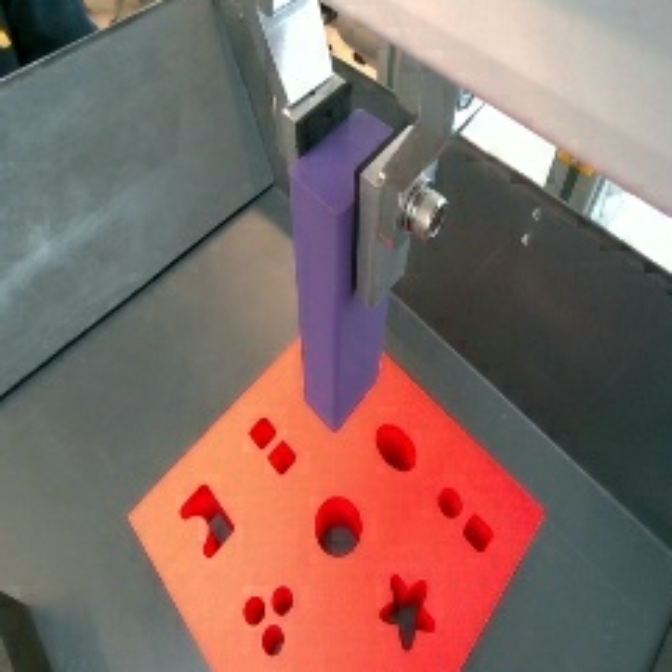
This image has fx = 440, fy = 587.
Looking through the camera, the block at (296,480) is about 34.6 cm away.
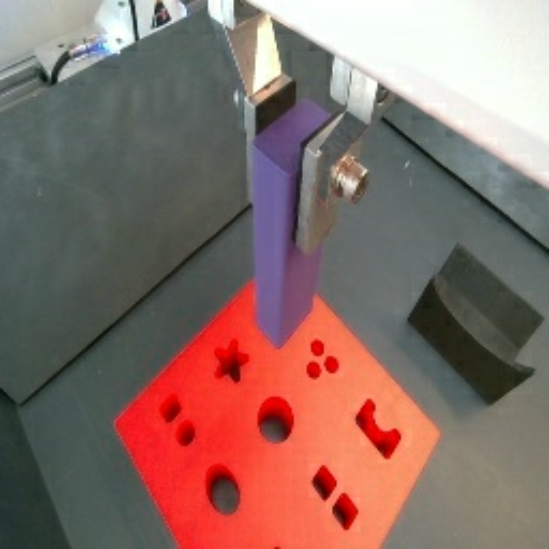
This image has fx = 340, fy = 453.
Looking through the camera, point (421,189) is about 54.6 cm away.
